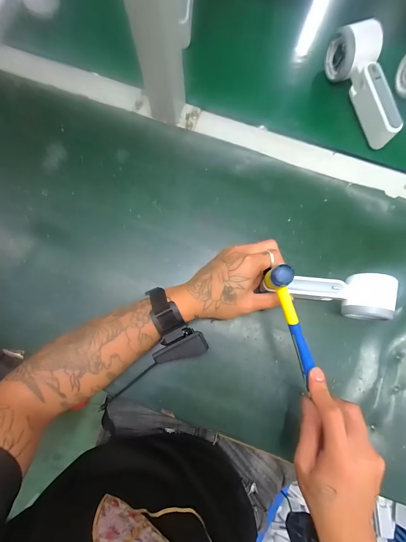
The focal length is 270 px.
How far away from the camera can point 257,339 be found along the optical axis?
37.7 cm

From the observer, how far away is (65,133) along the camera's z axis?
1.424ft

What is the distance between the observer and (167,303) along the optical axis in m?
0.329

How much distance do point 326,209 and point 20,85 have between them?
19.36 inches

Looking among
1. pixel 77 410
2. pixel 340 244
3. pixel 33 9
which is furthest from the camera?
pixel 77 410

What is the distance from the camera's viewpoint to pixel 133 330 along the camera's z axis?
31.8 cm

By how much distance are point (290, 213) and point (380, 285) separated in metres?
0.152

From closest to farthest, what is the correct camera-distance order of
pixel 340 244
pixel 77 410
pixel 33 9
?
pixel 340 244 < pixel 33 9 < pixel 77 410

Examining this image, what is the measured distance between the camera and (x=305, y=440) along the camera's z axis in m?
0.274

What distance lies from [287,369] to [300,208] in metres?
0.231

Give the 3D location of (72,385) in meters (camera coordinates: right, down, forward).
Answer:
(-0.153, 0.137, 0.294)

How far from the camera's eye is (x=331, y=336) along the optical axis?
1.240 ft

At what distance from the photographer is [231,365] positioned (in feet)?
1.212

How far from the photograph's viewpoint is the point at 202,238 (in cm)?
40.5

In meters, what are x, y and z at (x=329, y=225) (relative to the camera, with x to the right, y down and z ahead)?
(0.178, -0.059, 0.406)

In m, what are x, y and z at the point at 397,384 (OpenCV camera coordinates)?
(0.264, 0.158, 0.359)

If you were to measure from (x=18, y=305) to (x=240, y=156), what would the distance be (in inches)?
15.34

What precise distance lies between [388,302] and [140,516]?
0.377m

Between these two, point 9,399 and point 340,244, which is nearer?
point 9,399

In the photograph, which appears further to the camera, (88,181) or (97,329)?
(88,181)

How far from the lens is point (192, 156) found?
0.420m

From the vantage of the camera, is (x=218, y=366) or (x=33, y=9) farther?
(x=33, y=9)

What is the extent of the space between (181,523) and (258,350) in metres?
0.224
